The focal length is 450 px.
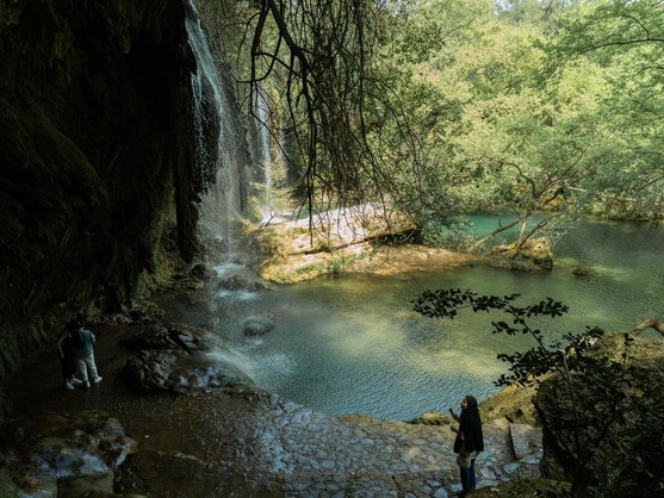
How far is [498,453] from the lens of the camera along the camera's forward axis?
6062 millimetres

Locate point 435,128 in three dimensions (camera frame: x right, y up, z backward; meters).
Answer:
(4.00, 4.67, -17.43)

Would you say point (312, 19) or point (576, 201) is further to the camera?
point (576, 201)

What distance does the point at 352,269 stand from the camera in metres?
16.5

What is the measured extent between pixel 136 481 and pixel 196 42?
779cm

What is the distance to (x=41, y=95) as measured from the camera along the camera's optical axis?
5855 mm

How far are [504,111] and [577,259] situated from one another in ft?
22.7

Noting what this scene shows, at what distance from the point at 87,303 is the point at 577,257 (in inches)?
718

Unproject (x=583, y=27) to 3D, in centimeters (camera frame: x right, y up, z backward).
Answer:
(602, 529, -1075)

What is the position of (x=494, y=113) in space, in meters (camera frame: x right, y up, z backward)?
(6.37, 5.32, -17.72)

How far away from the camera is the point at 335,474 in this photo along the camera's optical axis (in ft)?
17.8

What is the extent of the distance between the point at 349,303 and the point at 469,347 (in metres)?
3.96

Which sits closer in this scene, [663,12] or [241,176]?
[663,12]

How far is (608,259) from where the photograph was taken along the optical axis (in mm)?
18821

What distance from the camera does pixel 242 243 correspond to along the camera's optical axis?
18.4 m

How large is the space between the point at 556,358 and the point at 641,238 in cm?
2342

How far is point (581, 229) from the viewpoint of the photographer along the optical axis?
24093mm

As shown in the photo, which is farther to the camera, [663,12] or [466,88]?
[466,88]

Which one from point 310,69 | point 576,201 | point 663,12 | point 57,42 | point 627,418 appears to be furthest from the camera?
point 576,201

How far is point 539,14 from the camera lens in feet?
168

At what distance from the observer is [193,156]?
9386mm

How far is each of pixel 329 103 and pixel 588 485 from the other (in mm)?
3286

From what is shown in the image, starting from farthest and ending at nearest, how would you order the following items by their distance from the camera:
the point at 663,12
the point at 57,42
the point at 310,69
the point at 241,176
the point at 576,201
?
the point at 241,176 → the point at 576,201 → the point at 663,12 → the point at 57,42 → the point at 310,69
